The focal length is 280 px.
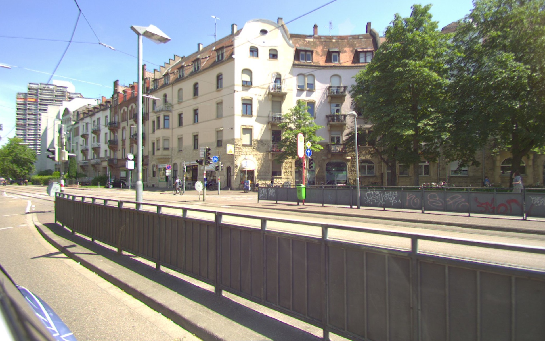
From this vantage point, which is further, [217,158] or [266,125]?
[266,125]

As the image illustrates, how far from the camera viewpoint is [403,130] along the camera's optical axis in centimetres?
1851

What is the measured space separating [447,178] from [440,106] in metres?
17.8

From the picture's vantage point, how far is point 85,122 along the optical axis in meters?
67.5

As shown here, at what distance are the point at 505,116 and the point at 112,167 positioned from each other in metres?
57.9

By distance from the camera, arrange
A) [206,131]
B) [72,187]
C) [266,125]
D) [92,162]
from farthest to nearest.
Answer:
[92,162] → [72,187] → [206,131] → [266,125]

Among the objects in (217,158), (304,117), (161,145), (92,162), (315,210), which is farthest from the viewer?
(92,162)

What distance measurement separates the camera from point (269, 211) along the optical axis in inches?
527

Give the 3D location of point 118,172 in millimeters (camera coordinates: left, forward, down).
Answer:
(28731, 54287, 600)

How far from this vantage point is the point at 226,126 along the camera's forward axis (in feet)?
111

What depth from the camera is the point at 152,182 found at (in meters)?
45.1

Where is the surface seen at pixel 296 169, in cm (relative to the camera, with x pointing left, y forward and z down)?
(-373, 3772, 2)

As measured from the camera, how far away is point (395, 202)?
36.7 ft

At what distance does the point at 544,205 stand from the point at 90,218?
40.1 ft

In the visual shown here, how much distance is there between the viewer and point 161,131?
137 ft

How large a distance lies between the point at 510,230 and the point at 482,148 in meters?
13.0

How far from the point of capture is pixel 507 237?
7382 millimetres

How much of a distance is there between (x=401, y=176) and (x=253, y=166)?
18.4 meters

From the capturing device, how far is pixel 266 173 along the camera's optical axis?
33804 mm

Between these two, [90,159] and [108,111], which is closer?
[108,111]

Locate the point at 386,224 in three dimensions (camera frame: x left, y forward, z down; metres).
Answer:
(-4.01, 9.58, 1.79)

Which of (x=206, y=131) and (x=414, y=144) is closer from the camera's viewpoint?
(x=414, y=144)

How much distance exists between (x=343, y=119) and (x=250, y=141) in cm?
1169
